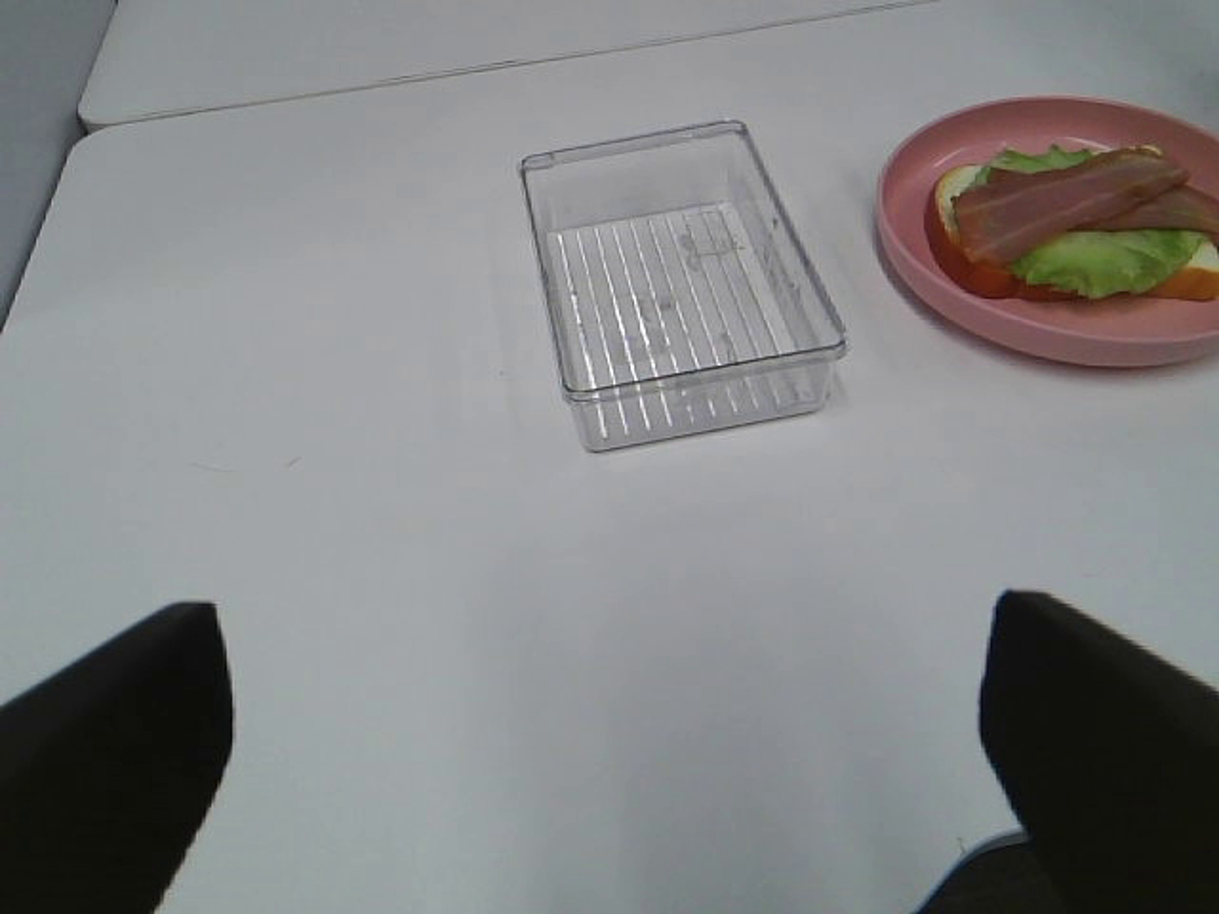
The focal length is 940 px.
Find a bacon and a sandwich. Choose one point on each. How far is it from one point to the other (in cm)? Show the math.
Bacon: at (1014, 214), depth ≈ 49.8 cm
Sandwich: at (1059, 223), depth ≈ 49.0 cm
Offset across the image ≈ 2.1 cm
Depth offset = 49.8 − 49.0 = 0.8 cm
Distance = √(offset across the image² + depth offset²) = √(2.1² + 0.8²) = 2.2 cm
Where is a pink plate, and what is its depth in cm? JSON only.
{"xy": [1119, 332], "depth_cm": 47.5}
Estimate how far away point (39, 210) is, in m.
0.62
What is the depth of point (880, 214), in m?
0.52
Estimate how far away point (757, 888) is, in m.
0.33
